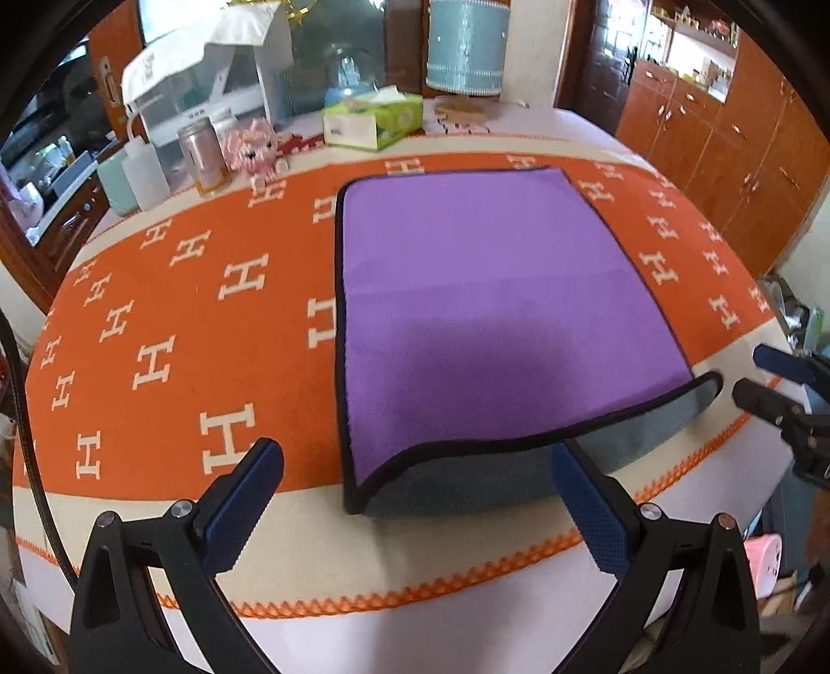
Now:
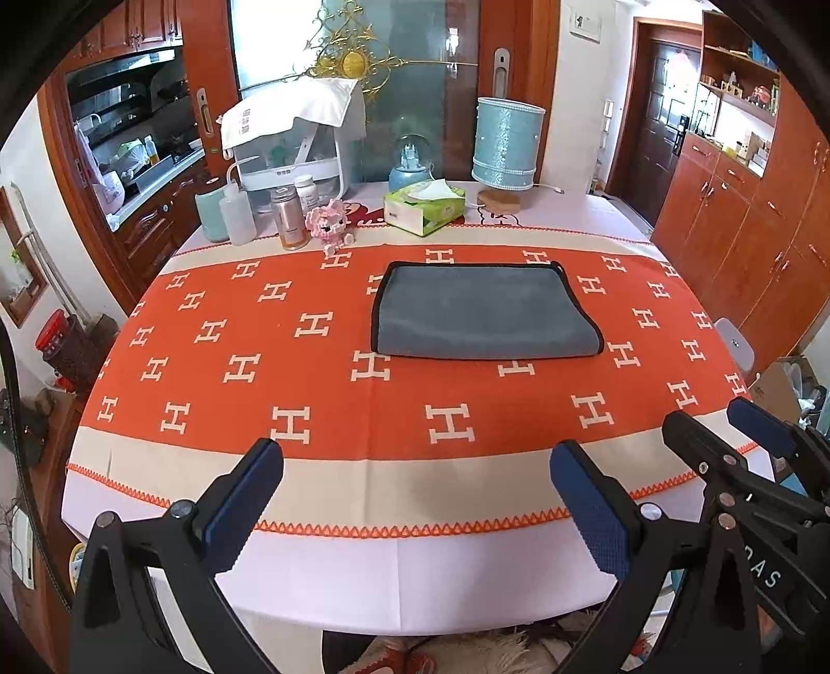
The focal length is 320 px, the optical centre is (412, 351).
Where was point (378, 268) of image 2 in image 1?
[326, 190]
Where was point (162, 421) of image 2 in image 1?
[76, 464]
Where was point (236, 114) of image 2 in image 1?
[138, 62]
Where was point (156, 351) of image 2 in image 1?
[64, 367]
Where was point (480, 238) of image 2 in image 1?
[449, 147]
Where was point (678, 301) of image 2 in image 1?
[684, 211]
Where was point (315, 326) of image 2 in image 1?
[245, 279]
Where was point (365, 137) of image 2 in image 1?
[293, 68]
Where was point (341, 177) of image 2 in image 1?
[266, 107]
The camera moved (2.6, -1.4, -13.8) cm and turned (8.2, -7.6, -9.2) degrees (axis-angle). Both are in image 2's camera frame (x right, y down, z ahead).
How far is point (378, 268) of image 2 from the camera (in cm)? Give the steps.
Match in image 1: (326, 190)
Lens distortion: too large to triangulate
Estimated depth ≈ 49.5 cm
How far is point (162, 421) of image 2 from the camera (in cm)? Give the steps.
Match in image 1: (76, 464)
Lens distortion: too large to triangulate
Estimated depth ≈ 31.9 cm
